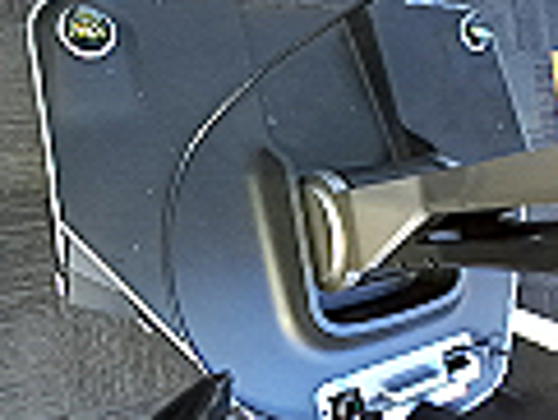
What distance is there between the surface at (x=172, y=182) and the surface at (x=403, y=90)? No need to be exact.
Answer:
34 cm
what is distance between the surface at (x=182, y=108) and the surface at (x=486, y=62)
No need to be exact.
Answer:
48 cm
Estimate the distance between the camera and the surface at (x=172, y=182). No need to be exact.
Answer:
42 cm
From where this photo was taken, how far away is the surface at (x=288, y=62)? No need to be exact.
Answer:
55 cm
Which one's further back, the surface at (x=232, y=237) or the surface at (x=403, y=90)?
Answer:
the surface at (x=403, y=90)
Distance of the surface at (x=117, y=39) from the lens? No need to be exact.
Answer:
43 cm
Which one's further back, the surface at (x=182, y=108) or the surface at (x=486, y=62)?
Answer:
the surface at (x=486, y=62)
